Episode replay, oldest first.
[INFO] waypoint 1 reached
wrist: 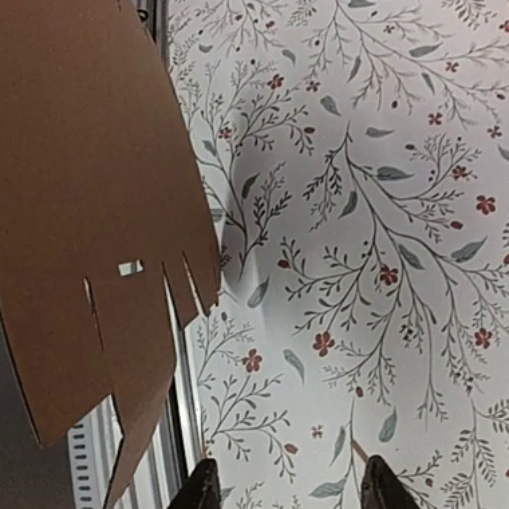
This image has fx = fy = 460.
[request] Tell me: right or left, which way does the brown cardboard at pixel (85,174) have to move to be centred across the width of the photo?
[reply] right
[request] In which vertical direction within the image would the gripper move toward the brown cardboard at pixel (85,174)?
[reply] up
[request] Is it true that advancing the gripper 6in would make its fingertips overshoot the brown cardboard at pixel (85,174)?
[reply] yes
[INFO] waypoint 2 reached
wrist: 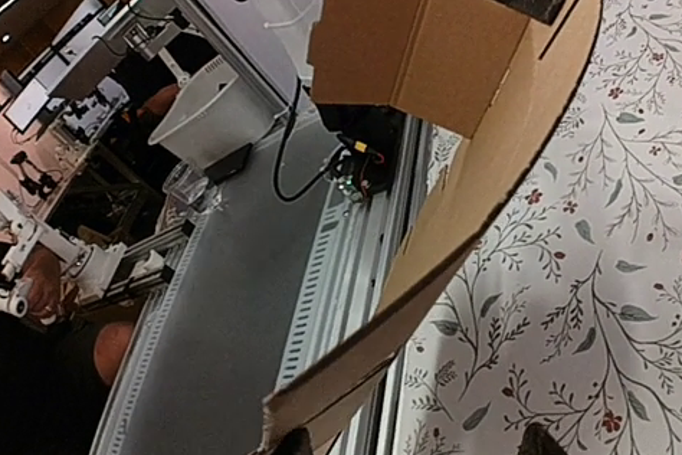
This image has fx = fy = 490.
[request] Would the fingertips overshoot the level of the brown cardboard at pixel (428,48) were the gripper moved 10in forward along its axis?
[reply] yes
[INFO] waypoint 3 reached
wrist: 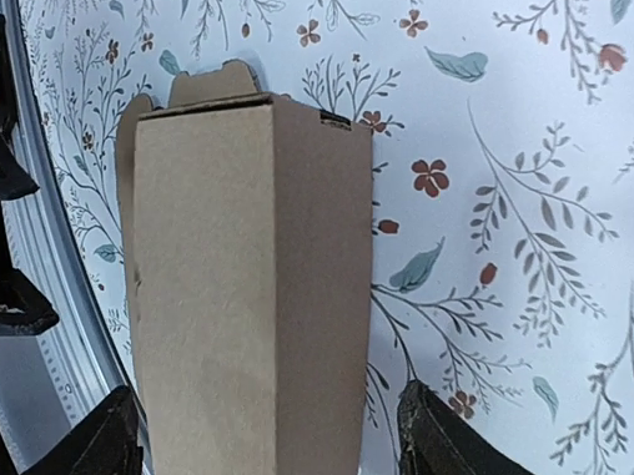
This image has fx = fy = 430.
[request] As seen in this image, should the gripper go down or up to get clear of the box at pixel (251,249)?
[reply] down
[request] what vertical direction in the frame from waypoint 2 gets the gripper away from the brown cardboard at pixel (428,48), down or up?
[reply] down
